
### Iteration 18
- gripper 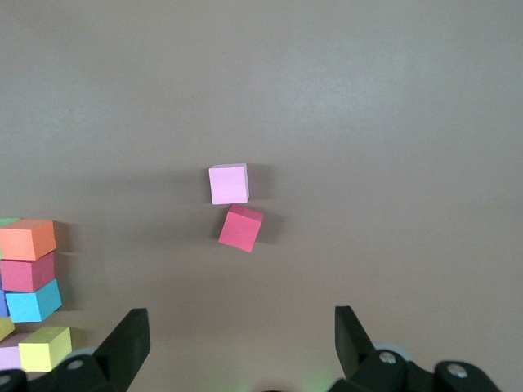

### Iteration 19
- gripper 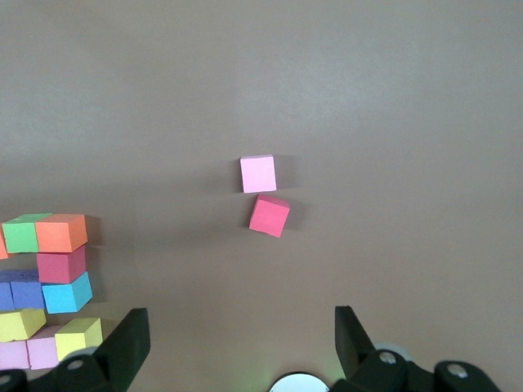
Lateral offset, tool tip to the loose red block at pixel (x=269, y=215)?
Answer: 2.6 centimetres to the right
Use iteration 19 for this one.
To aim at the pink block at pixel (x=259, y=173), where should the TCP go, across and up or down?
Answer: 0.8 centimetres to the right and 5.5 centimetres up
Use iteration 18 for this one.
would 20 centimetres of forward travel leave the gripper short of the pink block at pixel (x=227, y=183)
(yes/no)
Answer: yes
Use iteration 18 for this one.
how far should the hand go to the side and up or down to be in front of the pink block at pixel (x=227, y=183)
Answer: 4.5 centimetres to the left and 4.1 centimetres up
